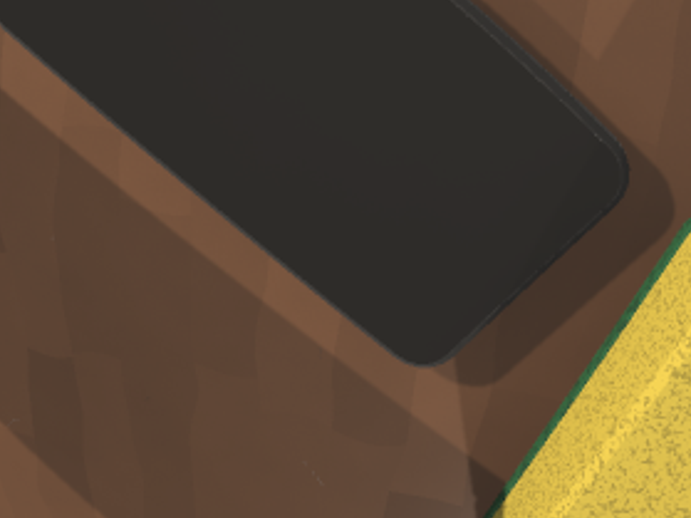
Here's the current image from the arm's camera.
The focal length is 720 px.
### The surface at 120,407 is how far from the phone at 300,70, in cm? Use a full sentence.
The real-world distance between the phone at 300,70 and the surface at 120,407 is approximately 12 cm.

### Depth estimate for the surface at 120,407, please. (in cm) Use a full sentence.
The estimated depth of the surface at 120,407 from the camera is 21 cm.

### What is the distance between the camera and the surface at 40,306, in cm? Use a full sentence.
Measured from the camera, the surface at 40,306 is 21 cm away.

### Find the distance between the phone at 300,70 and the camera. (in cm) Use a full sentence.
Seen from the camera, the phone at 300,70 lies at a depth of 15 cm.

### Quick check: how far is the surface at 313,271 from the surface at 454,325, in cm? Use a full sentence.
From the surface at 313,271 to the surface at 454,325 it is 4 cm.

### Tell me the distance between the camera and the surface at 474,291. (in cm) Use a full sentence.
The image puts the surface at 474,291 at a depth of 16 cm.

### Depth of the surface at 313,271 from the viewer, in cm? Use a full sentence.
From the viewpoint of this photo, the surface at 313,271 is 17 cm away.

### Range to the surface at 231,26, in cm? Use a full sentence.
The distance between the lens and the surface at 231,26 is 15 cm.

